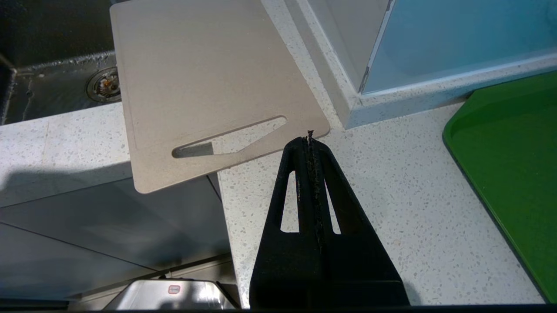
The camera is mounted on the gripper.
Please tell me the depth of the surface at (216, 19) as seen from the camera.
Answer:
449 mm.
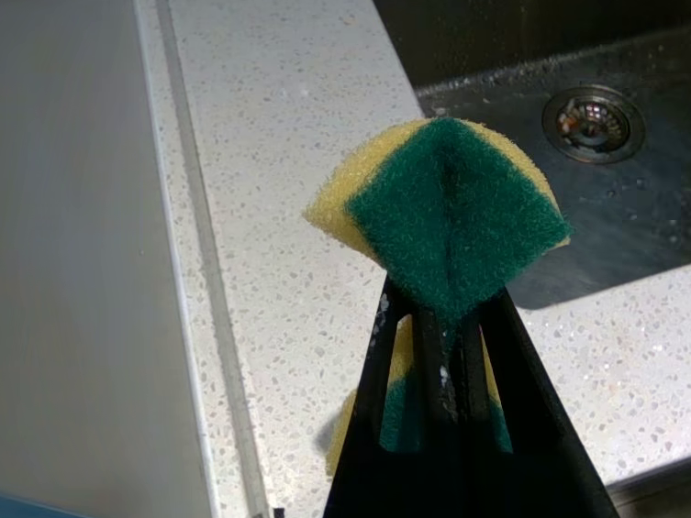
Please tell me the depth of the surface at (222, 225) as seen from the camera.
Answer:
382 mm.
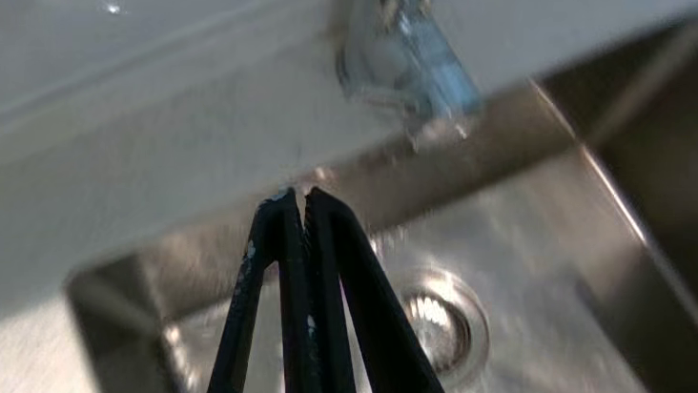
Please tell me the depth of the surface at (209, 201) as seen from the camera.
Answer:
426 mm.
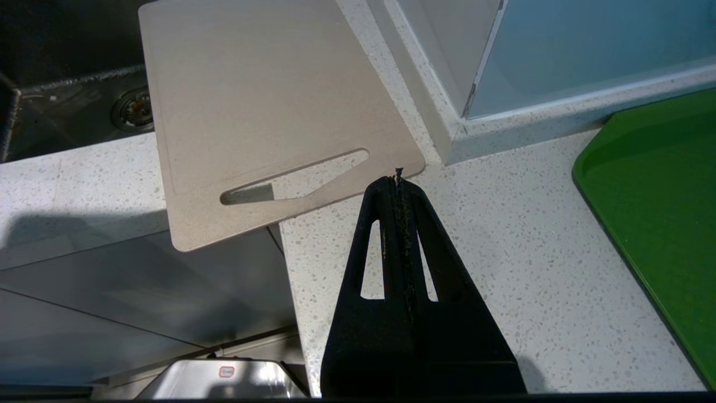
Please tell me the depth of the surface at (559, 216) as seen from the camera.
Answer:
326 mm.
